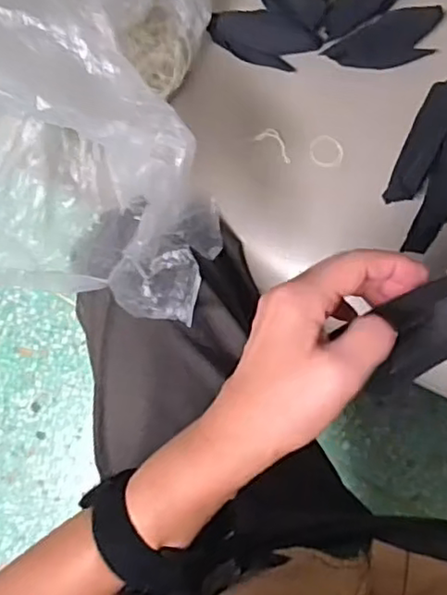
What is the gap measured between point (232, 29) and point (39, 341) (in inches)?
23.44

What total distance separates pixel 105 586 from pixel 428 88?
457 mm

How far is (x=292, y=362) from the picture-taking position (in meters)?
0.300

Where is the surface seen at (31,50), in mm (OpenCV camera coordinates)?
(-127, -166, 434)

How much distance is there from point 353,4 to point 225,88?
0.139 m

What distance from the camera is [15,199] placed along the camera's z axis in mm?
555

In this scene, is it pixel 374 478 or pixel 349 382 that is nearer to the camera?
pixel 349 382

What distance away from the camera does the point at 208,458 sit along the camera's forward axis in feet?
1.003

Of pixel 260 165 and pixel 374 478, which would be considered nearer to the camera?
pixel 260 165

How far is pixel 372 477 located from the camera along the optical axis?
2.901 feet

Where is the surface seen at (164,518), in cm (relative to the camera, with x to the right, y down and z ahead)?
(-2.7, 10.6, 31.0)

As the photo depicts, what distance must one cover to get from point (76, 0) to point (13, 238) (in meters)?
0.200

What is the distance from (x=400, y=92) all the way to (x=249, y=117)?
5.48 inches

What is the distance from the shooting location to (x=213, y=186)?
583 mm

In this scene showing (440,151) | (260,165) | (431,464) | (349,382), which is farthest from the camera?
(431,464)

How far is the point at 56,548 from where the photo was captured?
32.8cm

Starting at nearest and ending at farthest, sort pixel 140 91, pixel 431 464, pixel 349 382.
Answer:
pixel 349 382 < pixel 140 91 < pixel 431 464

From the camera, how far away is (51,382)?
98.8cm

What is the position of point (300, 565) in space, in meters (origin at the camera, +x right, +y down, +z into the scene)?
(0.046, 0.158, 0.374)

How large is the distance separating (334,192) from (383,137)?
65mm

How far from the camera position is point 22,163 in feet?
1.776

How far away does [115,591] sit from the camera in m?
0.319
